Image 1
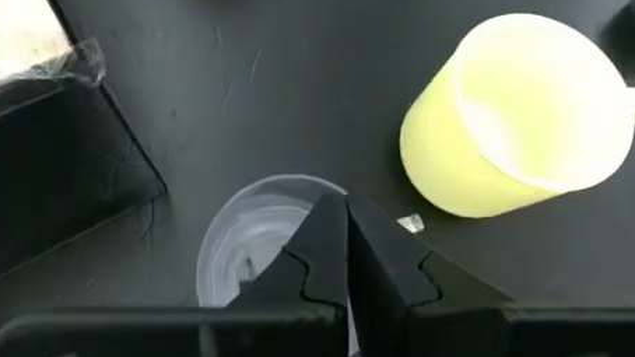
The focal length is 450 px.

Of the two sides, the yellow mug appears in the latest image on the right.
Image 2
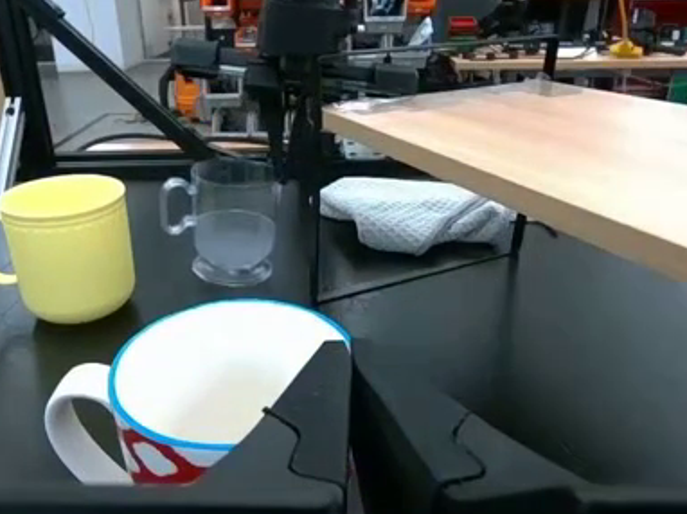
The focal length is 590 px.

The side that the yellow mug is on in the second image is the left.
